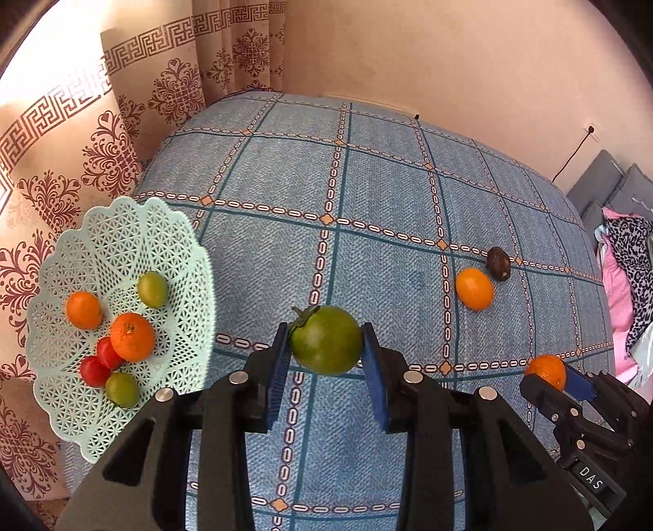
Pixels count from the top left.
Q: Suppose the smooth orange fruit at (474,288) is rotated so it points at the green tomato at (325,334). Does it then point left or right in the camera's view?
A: left
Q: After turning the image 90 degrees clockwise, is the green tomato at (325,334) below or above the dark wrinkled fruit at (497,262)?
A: above
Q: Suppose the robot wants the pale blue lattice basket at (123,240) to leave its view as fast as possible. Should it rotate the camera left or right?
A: right
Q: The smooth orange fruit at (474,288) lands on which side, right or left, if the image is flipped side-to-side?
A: left
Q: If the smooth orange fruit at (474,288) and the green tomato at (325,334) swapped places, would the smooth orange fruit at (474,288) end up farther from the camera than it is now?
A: no
